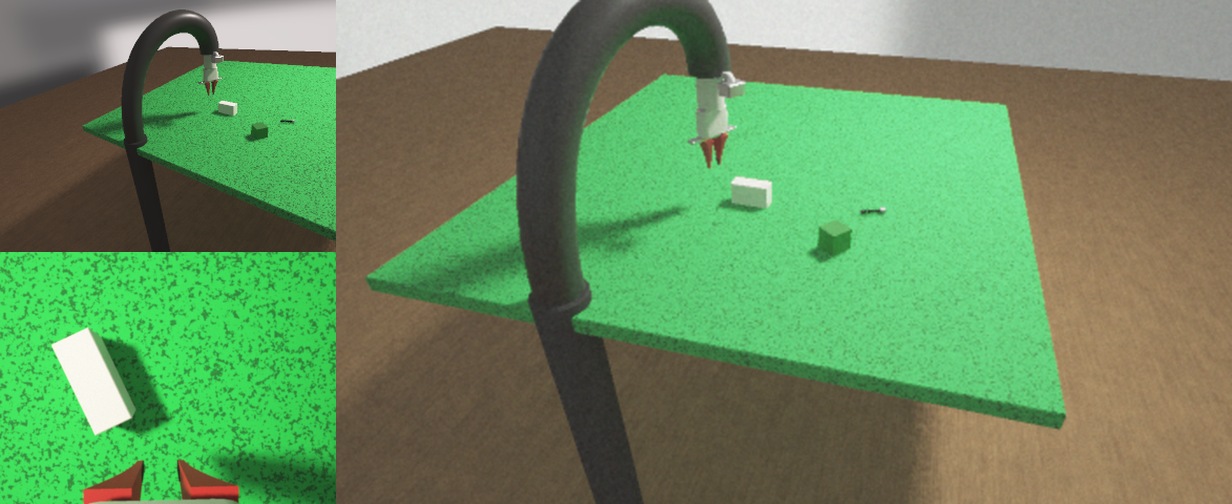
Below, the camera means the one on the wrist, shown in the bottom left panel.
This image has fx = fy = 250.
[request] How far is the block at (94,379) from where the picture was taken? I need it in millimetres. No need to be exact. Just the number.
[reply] 179
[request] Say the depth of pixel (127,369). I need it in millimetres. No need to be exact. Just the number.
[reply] 225
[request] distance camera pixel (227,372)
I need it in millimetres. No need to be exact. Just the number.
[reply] 231
